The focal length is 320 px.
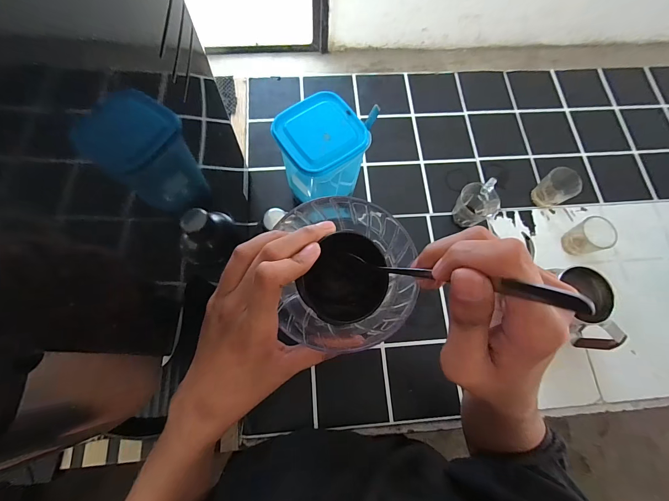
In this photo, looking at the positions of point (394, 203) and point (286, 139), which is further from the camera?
point (394, 203)

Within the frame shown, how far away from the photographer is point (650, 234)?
53.8 cm

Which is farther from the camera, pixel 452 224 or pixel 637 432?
pixel 637 432

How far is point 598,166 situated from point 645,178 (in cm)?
9.2

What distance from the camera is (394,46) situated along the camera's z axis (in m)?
2.075

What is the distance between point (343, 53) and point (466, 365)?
234.2 cm

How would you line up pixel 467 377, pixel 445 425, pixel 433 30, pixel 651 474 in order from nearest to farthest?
pixel 467 377
pixel 445 425
pixel 651 474
pixel 433 30

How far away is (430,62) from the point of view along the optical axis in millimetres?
2027

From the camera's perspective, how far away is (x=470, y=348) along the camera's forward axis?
6.35 inches

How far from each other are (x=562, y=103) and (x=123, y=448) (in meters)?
0.917

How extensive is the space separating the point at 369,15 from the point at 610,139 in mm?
1732

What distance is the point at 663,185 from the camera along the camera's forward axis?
63.1cm

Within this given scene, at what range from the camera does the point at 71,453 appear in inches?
15.84

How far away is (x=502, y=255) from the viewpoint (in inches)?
5.41

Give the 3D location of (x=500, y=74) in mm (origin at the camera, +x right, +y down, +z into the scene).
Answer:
(330, -348, 639)

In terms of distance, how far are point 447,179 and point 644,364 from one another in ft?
1.311

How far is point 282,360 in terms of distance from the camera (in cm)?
23.1

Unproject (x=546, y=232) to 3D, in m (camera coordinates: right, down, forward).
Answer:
(0.347, -0.030, 0.529)

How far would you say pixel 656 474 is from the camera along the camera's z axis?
4.486 feet

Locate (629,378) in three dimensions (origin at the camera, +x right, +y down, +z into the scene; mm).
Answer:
(441, 192, 482)

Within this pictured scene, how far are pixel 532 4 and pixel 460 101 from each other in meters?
2.013

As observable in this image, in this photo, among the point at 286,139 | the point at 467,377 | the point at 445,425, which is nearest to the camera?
the point at 467,377

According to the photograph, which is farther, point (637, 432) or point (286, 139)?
point (637, 432)
